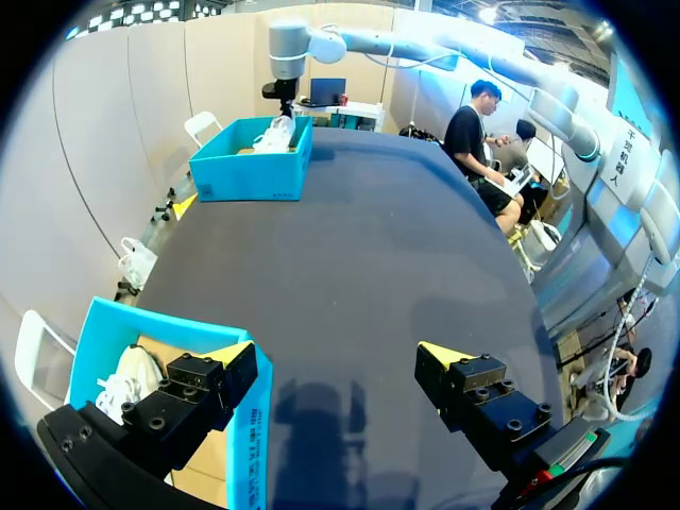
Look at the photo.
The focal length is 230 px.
From pixel 310,113 to the box at 250,426 it is 2246 mm.
The real-world distance between pixel 412,95 and pixel 414,407 is approximately 2353 mm.
Straight-line distance, pixel 412,386 to pixel 340,381: 118 mm.
Pixel 414,407 is at a depth of 283 mm.
The z-distance from the camera to the box at 250,426 is 182 mm.
Pixel 444,398 sits 73 mm from the camera.
The z-distance from the camera to pixel 412,95 is 1645 mm.
The distance between the lens and pixel 515,226 is 1890 mm.
